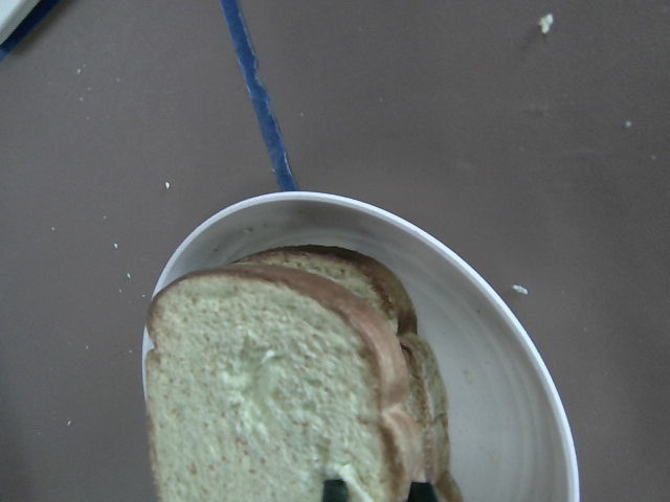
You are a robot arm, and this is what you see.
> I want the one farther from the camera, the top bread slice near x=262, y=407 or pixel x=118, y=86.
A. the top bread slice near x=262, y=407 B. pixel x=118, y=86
B
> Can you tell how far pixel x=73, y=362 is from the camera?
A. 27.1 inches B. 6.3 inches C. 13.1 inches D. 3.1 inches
C
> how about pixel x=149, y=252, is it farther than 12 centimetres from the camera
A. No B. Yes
B
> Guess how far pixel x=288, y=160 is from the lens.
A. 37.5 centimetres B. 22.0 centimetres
B
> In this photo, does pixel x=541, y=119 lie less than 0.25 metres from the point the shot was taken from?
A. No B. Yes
B
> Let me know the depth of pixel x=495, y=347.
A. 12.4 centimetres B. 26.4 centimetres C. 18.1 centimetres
C
